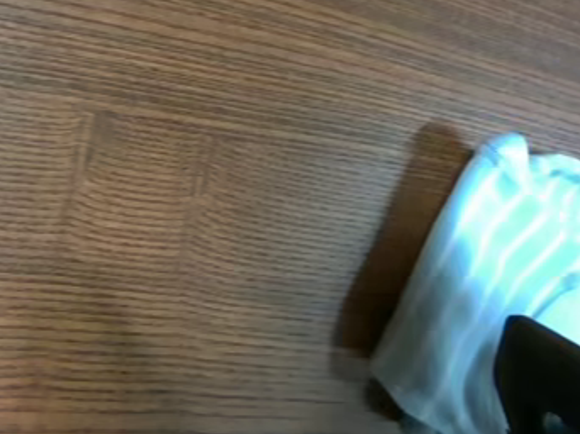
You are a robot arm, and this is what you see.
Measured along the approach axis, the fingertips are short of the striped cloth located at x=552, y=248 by 7.7cm.
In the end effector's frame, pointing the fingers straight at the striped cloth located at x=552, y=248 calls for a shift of 10.5cm to the right and 3.6cm down.
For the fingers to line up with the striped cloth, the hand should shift 10.5cm to the right.
